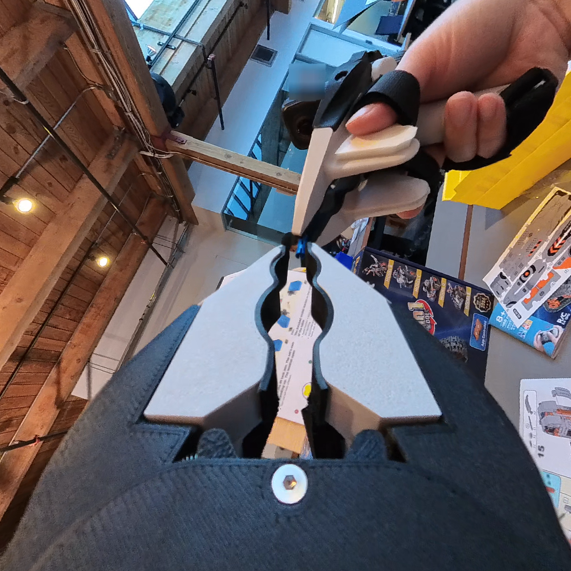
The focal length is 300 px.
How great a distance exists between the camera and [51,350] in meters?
3.70

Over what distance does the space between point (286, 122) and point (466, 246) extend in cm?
50.0

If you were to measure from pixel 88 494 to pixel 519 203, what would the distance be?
61.4cm

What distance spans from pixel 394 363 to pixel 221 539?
0.05 meters

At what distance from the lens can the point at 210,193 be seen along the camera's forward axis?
15.475ft

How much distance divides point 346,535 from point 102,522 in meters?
0.04

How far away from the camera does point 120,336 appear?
4633 millimetres

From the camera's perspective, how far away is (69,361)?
152.51 inches

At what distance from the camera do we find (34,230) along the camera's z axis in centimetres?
290.1

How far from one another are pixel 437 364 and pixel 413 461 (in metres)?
0.03

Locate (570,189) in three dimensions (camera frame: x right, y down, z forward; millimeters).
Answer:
(383, -130, 379)

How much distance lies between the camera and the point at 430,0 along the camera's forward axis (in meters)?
3.30

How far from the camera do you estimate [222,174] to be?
4.82m

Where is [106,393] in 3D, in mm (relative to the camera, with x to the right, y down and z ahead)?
(-41, 24, 72)

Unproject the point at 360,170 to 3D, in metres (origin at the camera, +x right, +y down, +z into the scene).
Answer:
(0.041, -0.062, 0.157)

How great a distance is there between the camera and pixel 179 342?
84 millimetres

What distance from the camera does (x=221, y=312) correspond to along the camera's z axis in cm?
9.4

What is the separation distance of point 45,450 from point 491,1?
5.73m
